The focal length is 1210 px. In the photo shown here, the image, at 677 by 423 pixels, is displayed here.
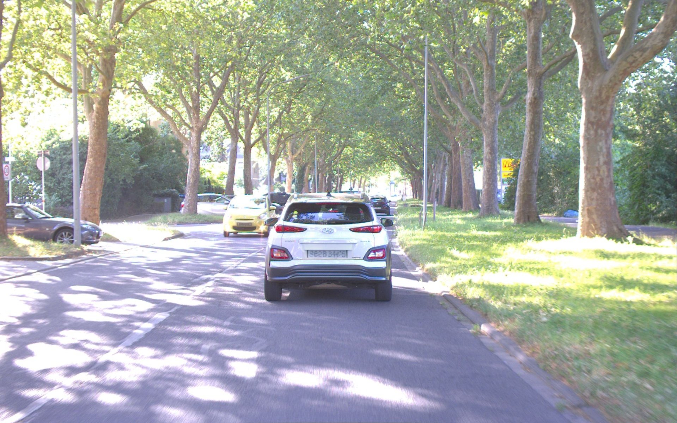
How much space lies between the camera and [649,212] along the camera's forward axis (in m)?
47.1

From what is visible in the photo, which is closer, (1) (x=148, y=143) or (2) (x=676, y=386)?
(2) (x=676, y=386)

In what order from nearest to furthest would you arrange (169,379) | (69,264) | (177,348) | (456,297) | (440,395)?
1. (440,395)
2. (169,379)
3. (177,348)
4. (456,297)
5. (69,264)

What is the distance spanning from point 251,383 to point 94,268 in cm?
1528

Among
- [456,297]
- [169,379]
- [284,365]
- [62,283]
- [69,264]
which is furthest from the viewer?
[69,264]

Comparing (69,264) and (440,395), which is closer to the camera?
(440,395)

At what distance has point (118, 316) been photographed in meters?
15.0

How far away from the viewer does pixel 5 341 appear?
12.5 meters

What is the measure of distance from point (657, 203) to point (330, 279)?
3340 cm

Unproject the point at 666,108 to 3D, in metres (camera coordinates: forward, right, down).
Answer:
(45.29, 12.37, -3.68)

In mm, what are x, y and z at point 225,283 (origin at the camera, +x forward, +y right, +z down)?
(20565, -1887, 1285)

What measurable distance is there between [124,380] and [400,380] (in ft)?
7.36

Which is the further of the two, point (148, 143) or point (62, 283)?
point (148, 143)

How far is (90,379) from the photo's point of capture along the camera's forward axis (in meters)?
9.94

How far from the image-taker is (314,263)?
16160 mm

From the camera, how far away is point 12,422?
8.07 metres

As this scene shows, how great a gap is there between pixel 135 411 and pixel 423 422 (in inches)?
80.1

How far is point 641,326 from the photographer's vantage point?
11.6 m

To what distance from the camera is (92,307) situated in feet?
53.5

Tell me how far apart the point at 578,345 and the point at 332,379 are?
237 centimetres

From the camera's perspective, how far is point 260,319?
14.8 meters

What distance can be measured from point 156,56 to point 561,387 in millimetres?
39502

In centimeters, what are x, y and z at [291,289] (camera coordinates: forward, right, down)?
(1658, -61, 112)
